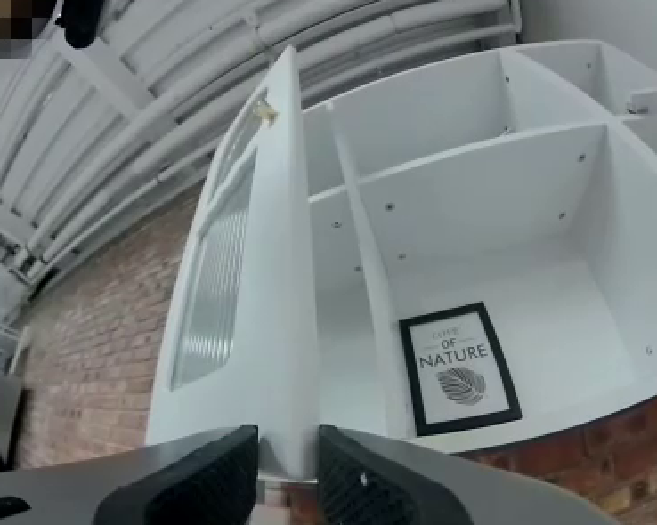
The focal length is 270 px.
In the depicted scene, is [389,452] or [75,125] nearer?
[389,452]

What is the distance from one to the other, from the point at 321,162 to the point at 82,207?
2.16m

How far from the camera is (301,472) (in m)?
0.09

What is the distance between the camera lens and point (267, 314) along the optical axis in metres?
0.13

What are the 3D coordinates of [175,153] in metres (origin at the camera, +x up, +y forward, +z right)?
(0.586, 1.222, -0.768)

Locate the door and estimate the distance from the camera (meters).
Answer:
(257, 255), 0.156 meters

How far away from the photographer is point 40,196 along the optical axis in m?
1.50

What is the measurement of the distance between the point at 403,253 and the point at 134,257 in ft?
4.52

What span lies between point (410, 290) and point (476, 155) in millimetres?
262

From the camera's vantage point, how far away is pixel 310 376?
114 millimetres

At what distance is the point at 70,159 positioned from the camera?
4.499ft

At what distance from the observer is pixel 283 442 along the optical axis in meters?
0.10

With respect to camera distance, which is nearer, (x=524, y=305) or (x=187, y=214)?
(x=524, y=305)

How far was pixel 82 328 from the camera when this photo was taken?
1087 mm

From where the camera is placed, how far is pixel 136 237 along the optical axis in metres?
1.35

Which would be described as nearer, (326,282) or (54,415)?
(326,282)

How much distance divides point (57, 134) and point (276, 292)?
2.26 metres

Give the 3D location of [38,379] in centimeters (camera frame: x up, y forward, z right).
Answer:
(-73.7, 105.7, -191.3)
